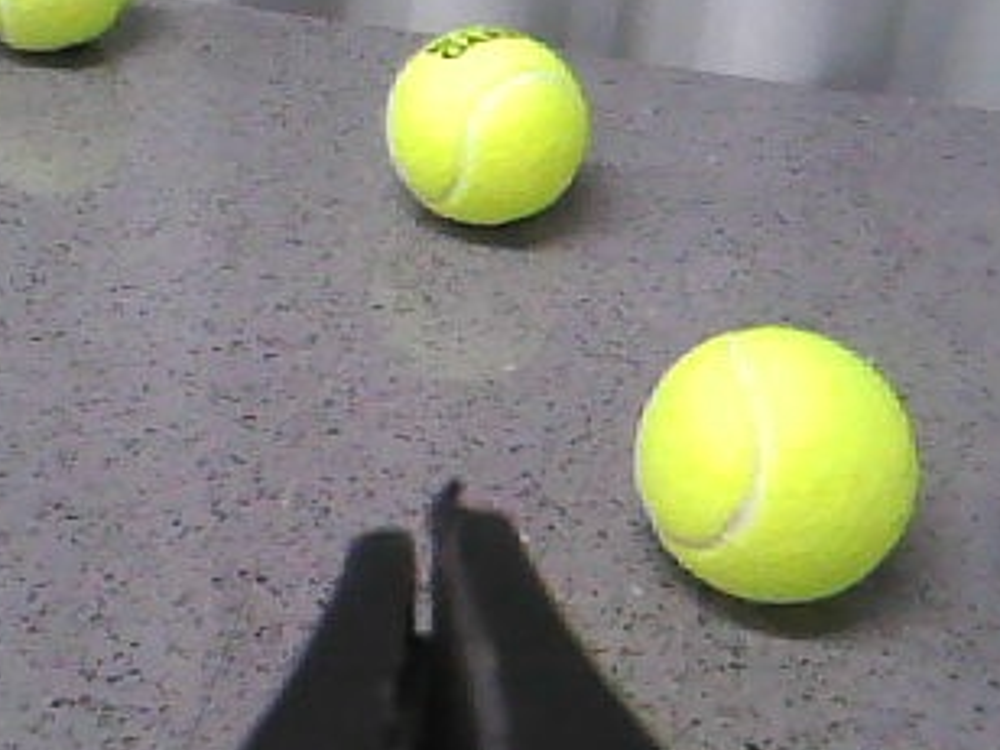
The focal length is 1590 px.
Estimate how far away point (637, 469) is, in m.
0.405
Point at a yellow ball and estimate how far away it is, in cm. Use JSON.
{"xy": [774, 459], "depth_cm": 36.8}
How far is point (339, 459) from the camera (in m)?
0.436
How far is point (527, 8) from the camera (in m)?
0.683
